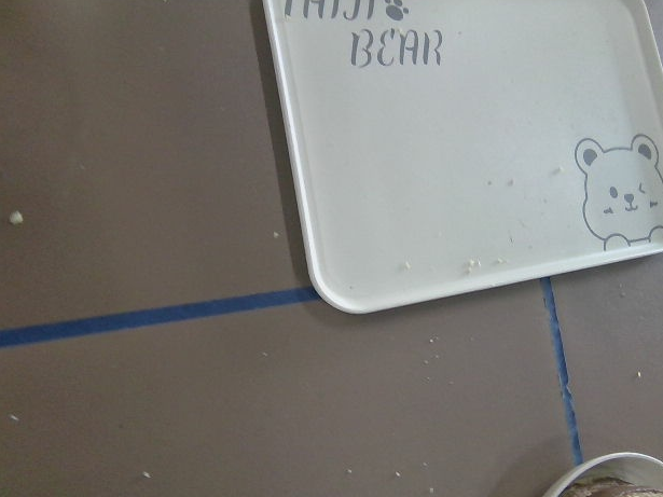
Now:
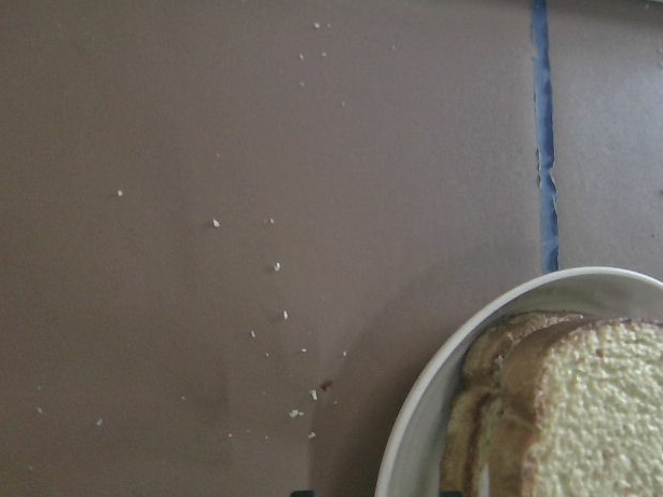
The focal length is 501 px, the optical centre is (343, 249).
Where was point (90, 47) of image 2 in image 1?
[322, 392]
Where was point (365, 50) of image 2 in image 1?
[457, 345]
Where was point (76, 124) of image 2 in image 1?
[323, 438]
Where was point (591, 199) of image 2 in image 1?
[592, 396]
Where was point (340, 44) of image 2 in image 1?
[443, 347]
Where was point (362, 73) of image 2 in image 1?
[457, 360]
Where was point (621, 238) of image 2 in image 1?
[613, 415]
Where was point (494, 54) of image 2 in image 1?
[525, 323]
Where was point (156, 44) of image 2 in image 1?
[353, 379]
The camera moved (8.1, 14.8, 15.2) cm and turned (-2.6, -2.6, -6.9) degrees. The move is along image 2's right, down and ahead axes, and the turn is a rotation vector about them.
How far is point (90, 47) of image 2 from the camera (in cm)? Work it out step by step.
In image 1: (322, 392)
Lens distortion: small
Without the rotation = (322, 392) rotated by (2.6, 2.6, 6.9) degrees = (329, 365)
Shift in y = 365 - 47 = 318 px
Pixels from centre = 365 - 249 = 116 px
Depth = (focal length * move down - pixels from centre * move ahead) / shift = (501 * 14.8 - 116 * 15.2) / 318 = (7414.8 - 1763.2) / 318 = 5651.6 / 318 = 17.8 cm
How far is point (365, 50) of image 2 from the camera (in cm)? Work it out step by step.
In image 1: (457, 345)
Lens distortion: small
Without the rotation = (457, 345) rotated by (2.6, 2.6, 6.9) degrees = (469, 337)
Shift in y = 337 - 50 = 287 px
Pixels from centre = 337 - 249 = 88 px
Depth = (focal length * move down - pixels from centre * move ahead) / shift = (501 * 14.8 - 88 * 15.2) / 287 = (7414.8 - 1337.6) / 287 = 6077.2 / 287 = 21.2 cm
